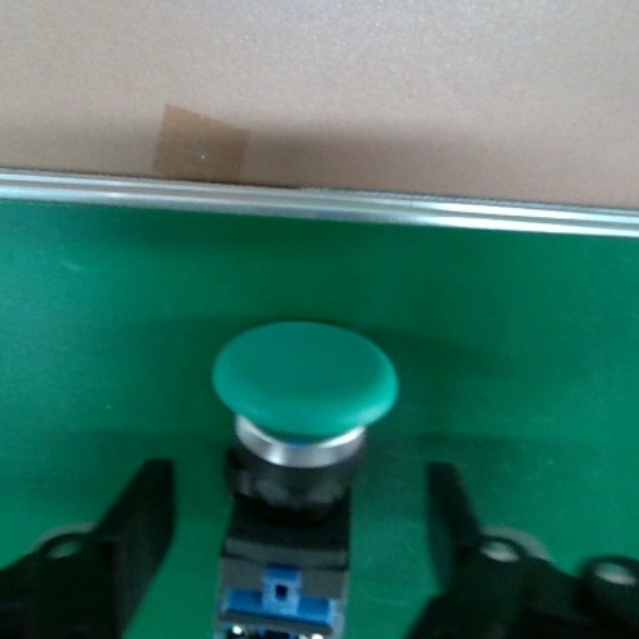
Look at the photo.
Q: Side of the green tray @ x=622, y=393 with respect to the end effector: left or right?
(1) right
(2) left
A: 1
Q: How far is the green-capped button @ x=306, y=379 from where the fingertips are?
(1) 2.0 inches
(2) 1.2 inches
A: 1
